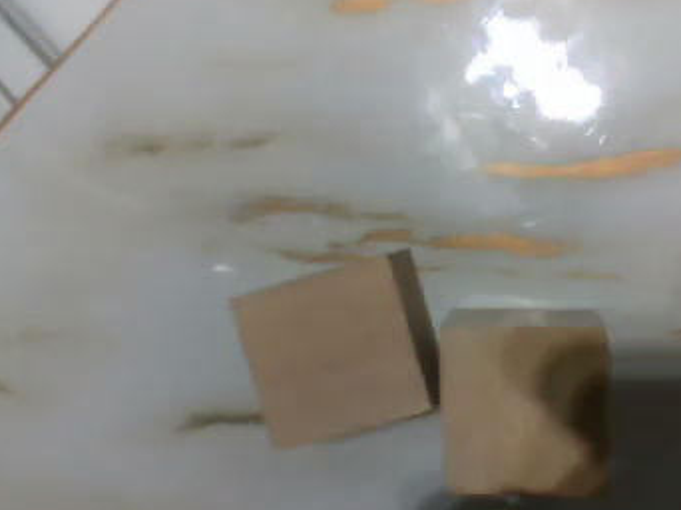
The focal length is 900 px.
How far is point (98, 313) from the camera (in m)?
0.323
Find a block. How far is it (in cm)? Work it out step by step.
Position in the image: (335, 327)
Edge pixels: (319, 274), (364, 429)
Size in the image = sqrt((364 - 319)**2 + (429 - 274)**2) = 161 px
Physical size ~ 4.8 cm
Distance = focal length * physical size / size in the image = 900 * 4.8 / 161 = 26.8 cm
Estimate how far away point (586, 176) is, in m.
0.300
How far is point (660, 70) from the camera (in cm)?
29.3
